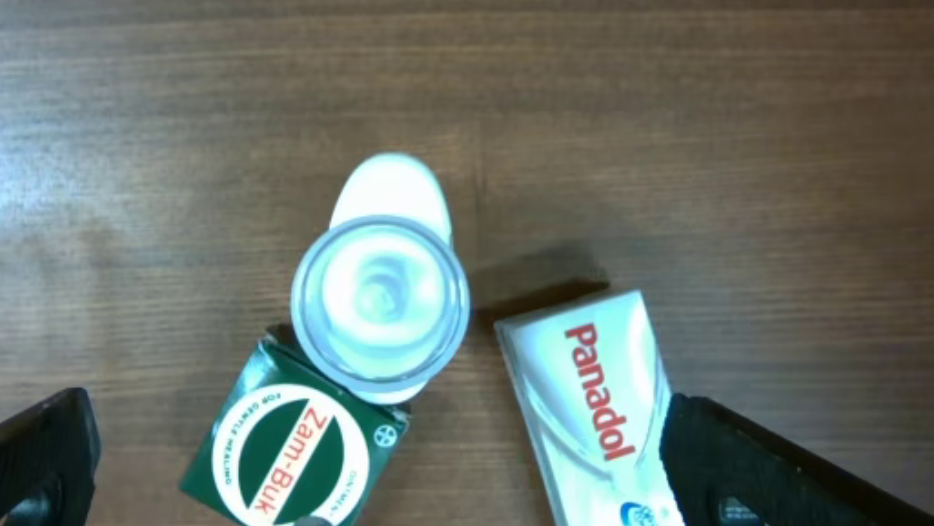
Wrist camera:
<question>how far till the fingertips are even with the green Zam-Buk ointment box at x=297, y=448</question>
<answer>8 centimeters along the approach axis.</answer>
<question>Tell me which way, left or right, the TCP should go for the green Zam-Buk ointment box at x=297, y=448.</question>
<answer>Left, judging by the image.</answer>
